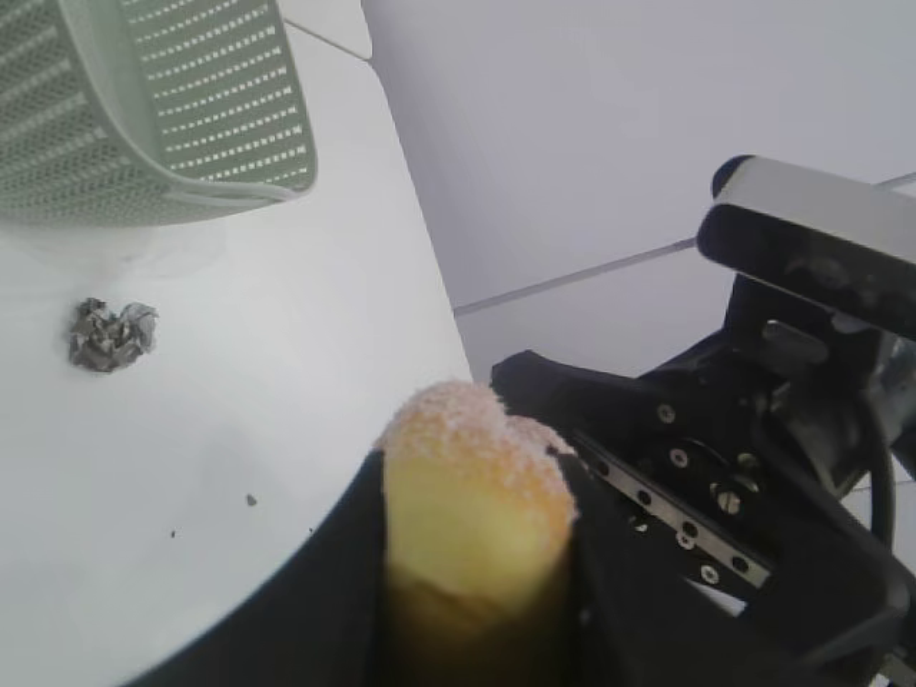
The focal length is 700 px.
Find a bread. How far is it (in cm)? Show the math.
Location: (478, 501)
Edges: (388, 536), (569, 532)
Apparent span = sqrt((569 - 388)**2 + (536 - 532)**2) = 181 px
Real span ~ 2.4 cm
Depth = focal length * real span / apparent span = 700 * 2.4 / 181 = 9.3 cm
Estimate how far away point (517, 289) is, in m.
0.930
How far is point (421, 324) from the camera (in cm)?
68.7
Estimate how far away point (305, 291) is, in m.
0.507
